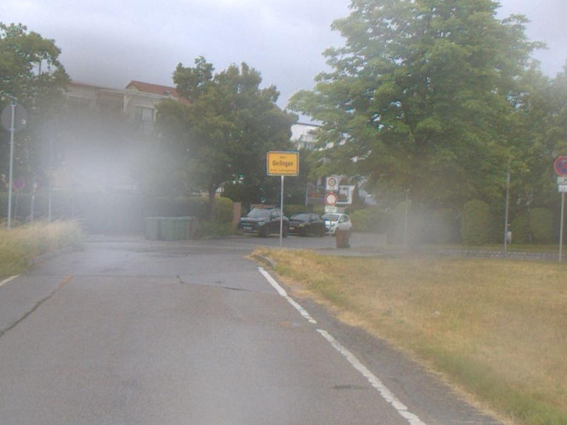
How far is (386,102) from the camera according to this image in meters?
30.6

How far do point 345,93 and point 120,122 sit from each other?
33.8 meters

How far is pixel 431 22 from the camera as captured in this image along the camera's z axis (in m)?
33.6

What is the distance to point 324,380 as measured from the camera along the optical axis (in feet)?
28.8

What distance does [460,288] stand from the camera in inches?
656

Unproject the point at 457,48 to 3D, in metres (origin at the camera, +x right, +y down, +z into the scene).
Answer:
(4.72, -4.26, 28.46)

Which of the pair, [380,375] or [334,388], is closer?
[334,388]

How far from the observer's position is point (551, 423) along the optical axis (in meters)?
7.11

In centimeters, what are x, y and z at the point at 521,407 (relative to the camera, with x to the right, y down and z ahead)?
(171, 133, 764)

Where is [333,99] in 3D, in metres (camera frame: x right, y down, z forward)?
(1.49, -3.23, 31.21)

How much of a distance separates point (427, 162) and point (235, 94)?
25.6m

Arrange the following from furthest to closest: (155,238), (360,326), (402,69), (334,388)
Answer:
1. (155,238)
2. (402,69)
3. (360,326)
4. (334,388)

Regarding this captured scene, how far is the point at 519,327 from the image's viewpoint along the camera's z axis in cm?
1213

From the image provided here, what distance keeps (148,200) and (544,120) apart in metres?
20.8

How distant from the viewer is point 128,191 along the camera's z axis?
2531 inches

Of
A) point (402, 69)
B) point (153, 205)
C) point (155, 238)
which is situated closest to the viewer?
point (402, 69)

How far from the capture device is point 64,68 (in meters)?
39.1

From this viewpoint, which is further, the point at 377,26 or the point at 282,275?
the point at 377,26

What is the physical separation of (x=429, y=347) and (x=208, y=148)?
4192 centimetres

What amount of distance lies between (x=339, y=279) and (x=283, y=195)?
179ft

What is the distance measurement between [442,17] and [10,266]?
1619cm

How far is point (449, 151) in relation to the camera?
2935 centimetres

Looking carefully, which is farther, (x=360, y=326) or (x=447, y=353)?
(x=360, y=326)
